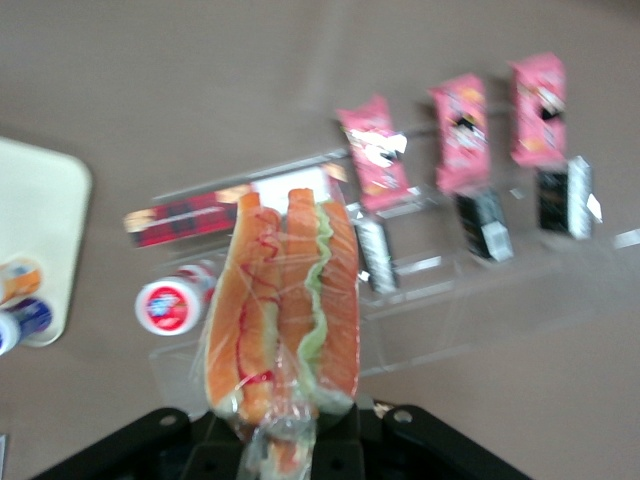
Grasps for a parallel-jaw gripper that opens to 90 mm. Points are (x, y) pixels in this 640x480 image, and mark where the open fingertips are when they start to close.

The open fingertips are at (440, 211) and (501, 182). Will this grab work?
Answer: Yes

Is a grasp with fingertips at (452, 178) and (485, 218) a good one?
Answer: No

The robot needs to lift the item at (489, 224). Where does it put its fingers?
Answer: [[474, 182], [482, 263]]

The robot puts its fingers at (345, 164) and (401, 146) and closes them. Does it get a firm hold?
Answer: Yes

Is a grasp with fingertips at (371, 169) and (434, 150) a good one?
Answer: No

